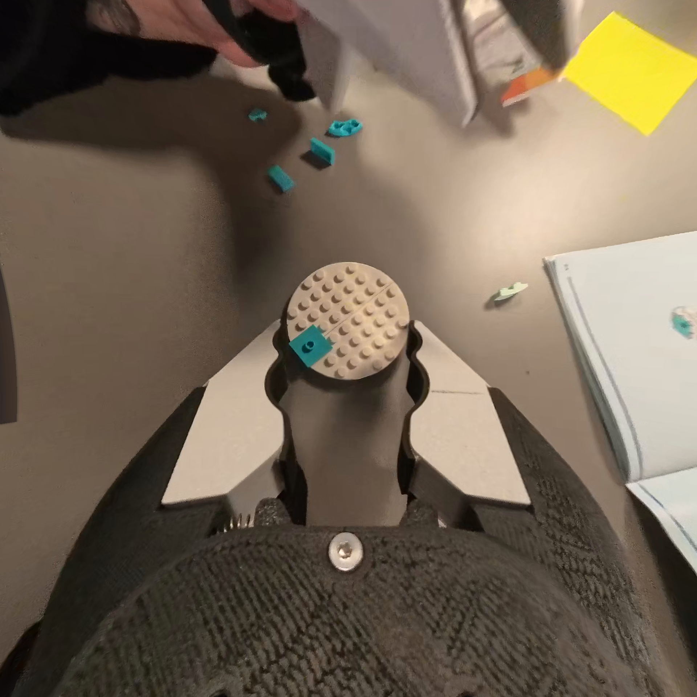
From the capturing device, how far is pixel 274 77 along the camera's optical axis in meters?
0.16

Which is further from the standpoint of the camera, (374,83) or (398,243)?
(374,83)

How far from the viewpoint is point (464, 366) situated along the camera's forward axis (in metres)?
0.10

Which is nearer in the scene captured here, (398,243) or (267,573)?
(267,573)

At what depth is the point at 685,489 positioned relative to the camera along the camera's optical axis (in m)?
0.14

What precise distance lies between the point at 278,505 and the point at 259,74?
0.838 ft

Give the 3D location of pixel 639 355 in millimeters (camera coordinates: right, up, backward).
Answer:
(157, -4, -158)

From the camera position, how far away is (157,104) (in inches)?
7.10

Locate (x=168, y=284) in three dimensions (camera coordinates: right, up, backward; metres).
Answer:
(-0.097, 0.035, -0.157)

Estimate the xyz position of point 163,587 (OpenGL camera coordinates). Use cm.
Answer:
(-2.9, -3.8, -4.6)

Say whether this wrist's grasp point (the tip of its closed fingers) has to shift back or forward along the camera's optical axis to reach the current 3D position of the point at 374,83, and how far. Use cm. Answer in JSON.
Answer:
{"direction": "forward", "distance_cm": 4.0}

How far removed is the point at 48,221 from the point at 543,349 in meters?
0.28

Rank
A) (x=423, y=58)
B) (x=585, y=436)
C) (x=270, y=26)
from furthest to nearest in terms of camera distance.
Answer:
(x=585, y=436) > (x=270, y=26) > (x=423, y=58)

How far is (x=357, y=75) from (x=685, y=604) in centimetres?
34.3

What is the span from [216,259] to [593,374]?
21.4cm

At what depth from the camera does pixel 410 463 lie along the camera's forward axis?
0.07m

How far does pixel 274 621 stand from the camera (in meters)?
0.04

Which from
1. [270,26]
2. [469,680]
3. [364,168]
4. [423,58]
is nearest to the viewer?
[469,680]

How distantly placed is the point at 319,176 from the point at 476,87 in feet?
0.42

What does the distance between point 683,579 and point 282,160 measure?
304 millimetres

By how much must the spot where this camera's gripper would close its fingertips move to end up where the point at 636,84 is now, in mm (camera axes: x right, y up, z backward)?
(202, 170, -51)

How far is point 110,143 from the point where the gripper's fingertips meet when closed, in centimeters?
17.8

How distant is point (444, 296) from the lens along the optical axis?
0.541 ft

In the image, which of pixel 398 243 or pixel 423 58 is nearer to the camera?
pixel 423 58

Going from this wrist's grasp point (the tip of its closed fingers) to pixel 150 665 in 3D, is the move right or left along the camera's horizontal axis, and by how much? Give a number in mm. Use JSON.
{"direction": "left", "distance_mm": 26}

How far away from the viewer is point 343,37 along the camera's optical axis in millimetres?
72

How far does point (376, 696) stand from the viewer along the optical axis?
3.7 centimetres
